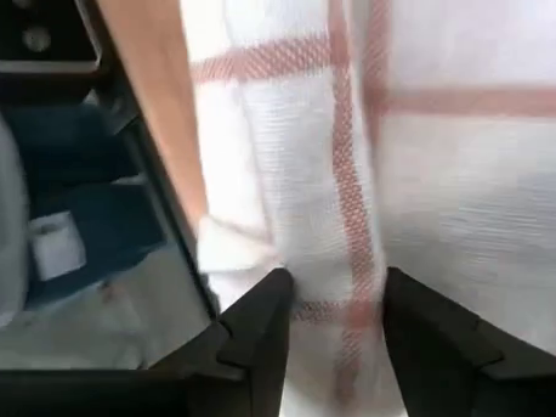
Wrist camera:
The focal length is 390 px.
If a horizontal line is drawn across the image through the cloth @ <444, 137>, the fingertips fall below it.
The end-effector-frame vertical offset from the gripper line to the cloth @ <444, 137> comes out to 40 mm up.
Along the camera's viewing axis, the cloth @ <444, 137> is 103 mm out.
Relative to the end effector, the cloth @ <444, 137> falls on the right.
